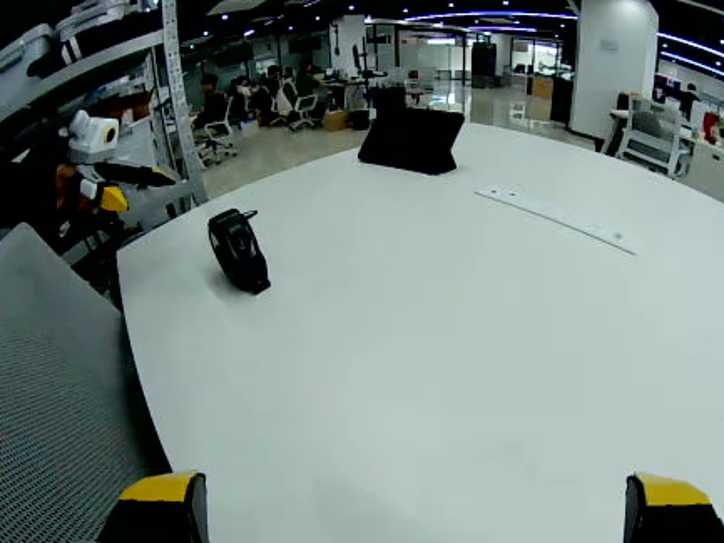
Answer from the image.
- At what distance from the camera does the point at <557, 388> appear? Give it in m.
- 0.25 m
- Could you work out the distance between the point at <161, 410> and the point at <557, 388>? Give it in m.
- 0.36 m
- Which has the larger distance to the camera, the point at <370, 89> or the point at <161, 154>?
- the point at <370, 89>
